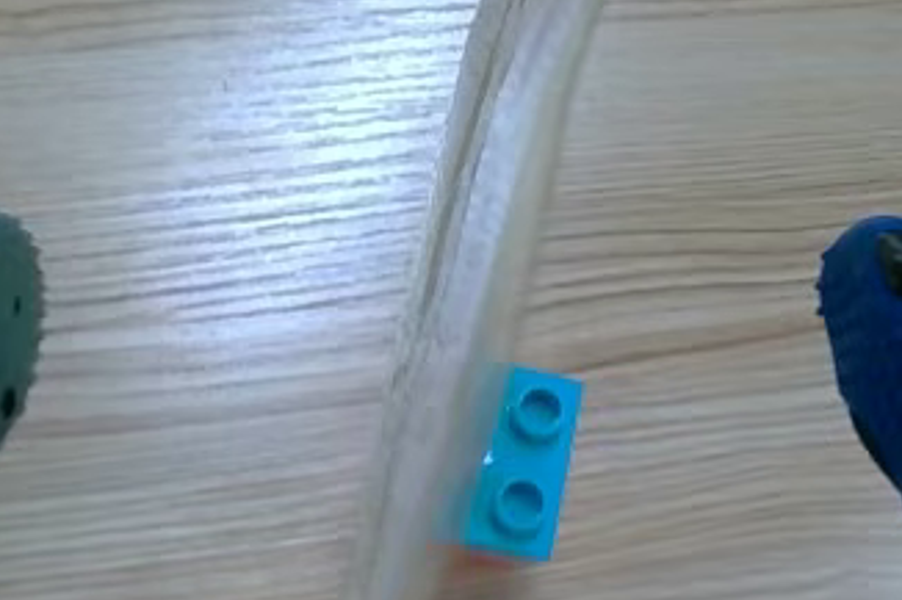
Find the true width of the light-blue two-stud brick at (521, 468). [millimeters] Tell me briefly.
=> My estimate is 15 millimeters.
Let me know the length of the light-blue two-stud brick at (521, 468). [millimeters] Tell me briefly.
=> About 32 millimeters, I think.
